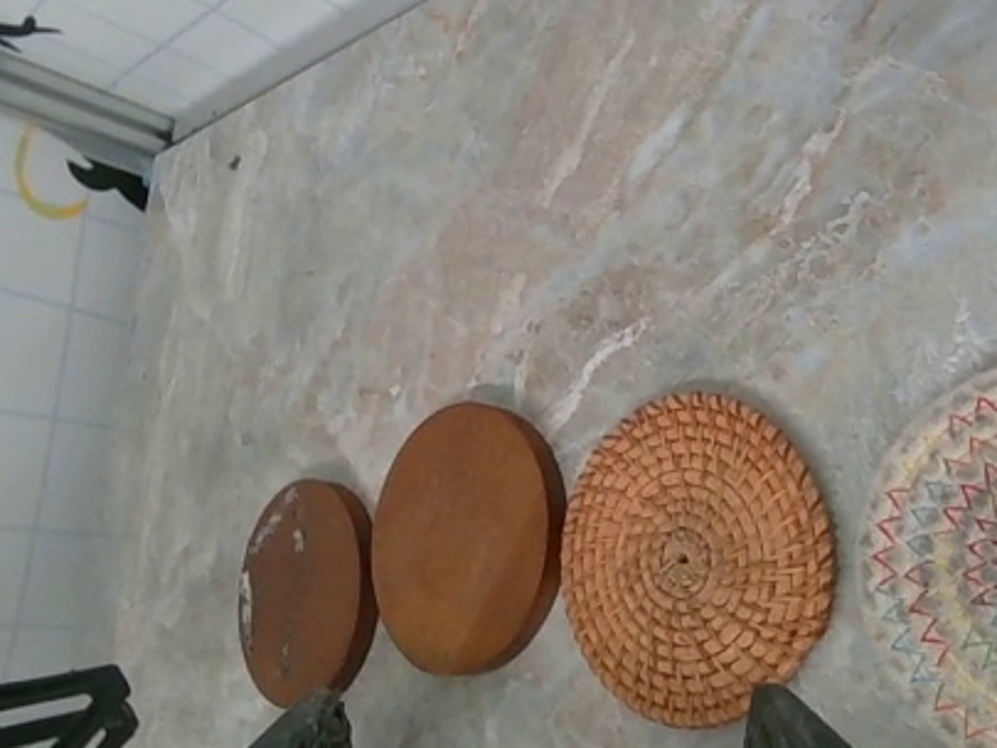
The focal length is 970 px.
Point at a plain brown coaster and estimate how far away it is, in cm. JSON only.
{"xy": [468, 532], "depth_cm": 38.4}
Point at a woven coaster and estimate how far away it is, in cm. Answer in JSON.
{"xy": [697, 532], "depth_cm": 31.3}
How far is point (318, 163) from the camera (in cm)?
55.5
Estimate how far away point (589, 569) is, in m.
0.34
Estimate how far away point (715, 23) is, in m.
0.36
